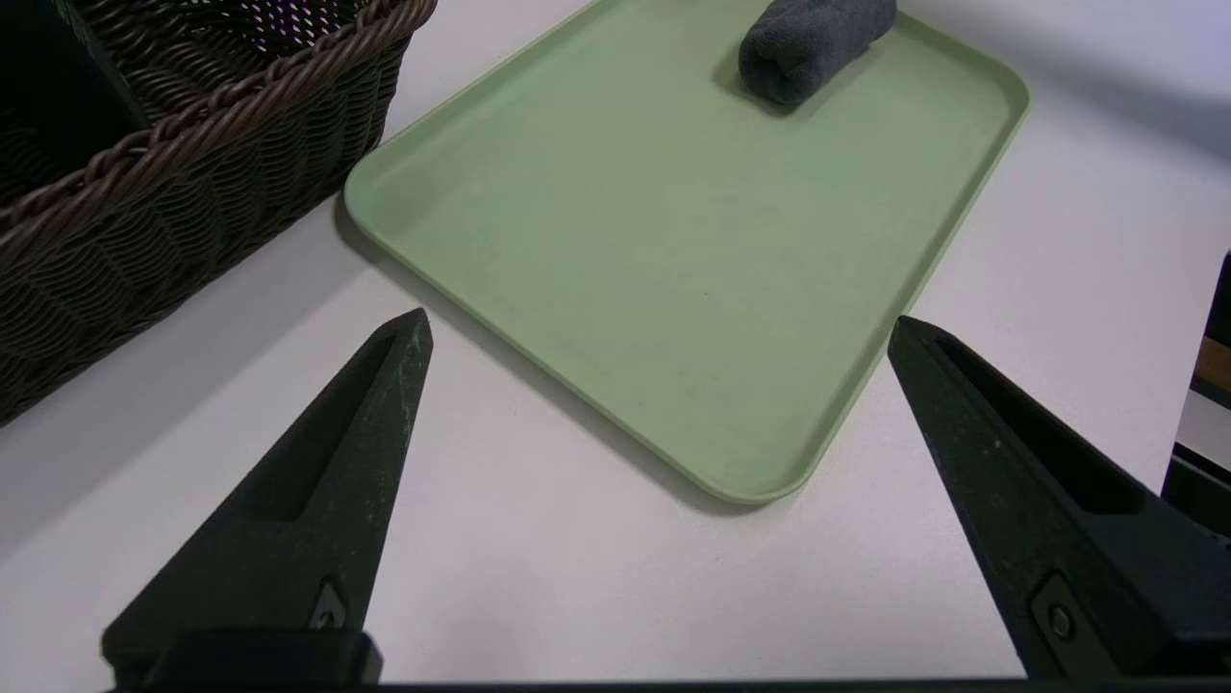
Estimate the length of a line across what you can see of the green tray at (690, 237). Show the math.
Physical span ≈ 27.2 cm
Edges: (500, 66), (907, 308)
Span in pixels = sqrt((907 - 500)^2 + (308 - 66)^2) = 474 px
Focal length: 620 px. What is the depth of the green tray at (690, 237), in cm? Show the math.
Distance from the camera = focal length * physical span / span in pixels = 620 * 27.2 / 474 = 35.6 cm
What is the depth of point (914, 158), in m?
0.380
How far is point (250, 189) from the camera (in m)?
0.263
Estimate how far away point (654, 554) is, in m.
0.251
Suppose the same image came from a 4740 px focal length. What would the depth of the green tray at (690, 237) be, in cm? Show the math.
Distance from the camera = focal length * physical span / span in pixels = 4740 * 27.2 / 474 = 272.0 cm
